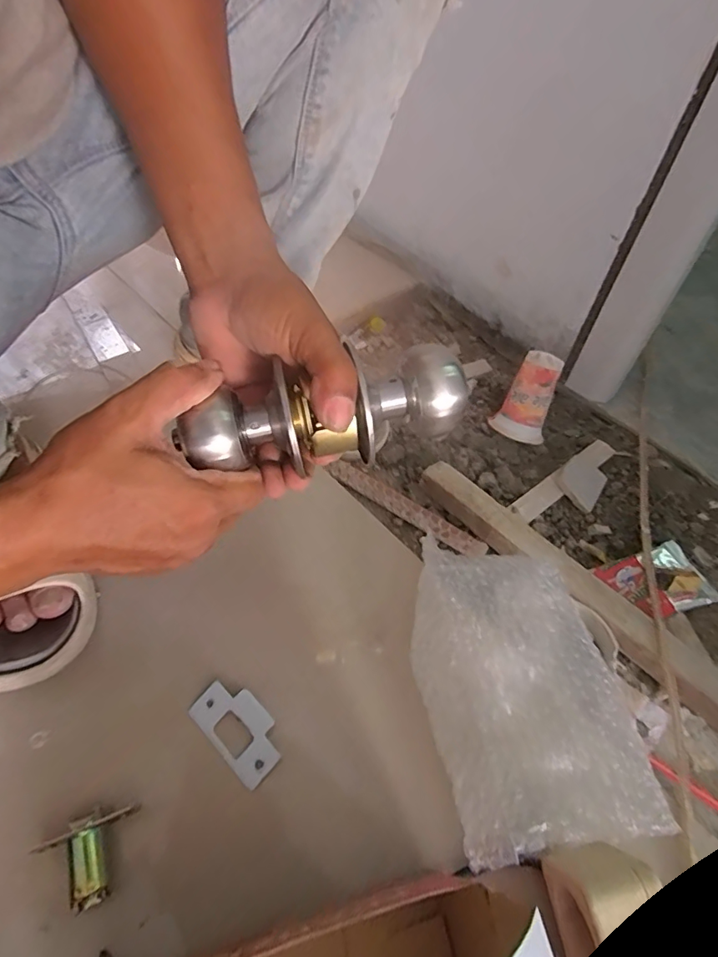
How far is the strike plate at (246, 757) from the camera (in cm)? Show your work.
Edge pixels: (207, 687), (272, 769)
True span ≈ 7.2 cm
Span in pixels = √((272 - 207)² + (769 - 687)²) = 105 px
Focal length ≈ 490 px
Depth = focal length · true span / span in pixels = 490 · 7.2 / 105 = 33.6 cm
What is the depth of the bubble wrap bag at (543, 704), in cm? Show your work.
Edge pixels: (427, 536), (520, 861)
True span ≈ 22.9 cm
Span in pixels = √((520 - 427)² + (861 - 536)²) = 338 px
Depth = focal length · true span / span in pixels = 490 · 22.9 / 338 = 33.2 cm
